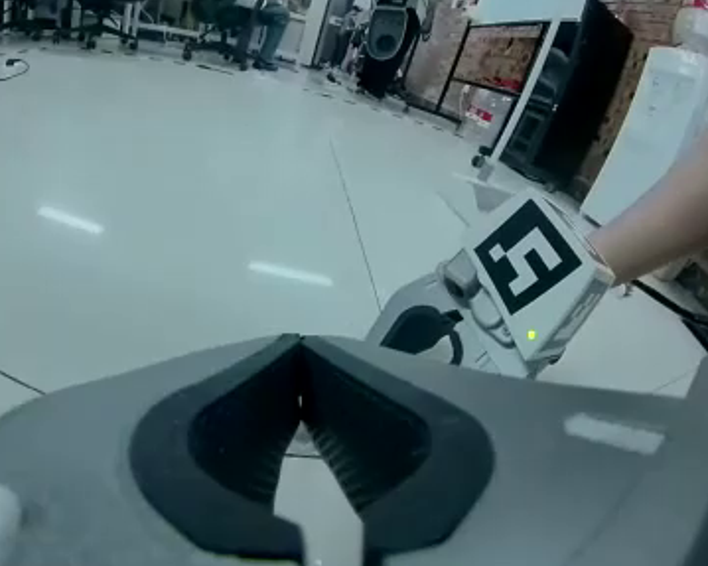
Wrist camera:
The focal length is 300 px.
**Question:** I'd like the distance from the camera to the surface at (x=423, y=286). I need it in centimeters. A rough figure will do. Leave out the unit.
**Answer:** 27

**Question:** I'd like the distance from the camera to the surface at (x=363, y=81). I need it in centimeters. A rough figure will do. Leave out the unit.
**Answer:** 222

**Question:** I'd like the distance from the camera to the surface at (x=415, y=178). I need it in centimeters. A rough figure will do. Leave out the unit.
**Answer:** 86

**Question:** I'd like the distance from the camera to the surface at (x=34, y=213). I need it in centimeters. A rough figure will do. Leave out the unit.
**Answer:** 25

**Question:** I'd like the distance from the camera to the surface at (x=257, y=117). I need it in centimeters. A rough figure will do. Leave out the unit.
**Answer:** 84

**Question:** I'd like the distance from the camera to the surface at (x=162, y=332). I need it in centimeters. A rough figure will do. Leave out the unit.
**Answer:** 26

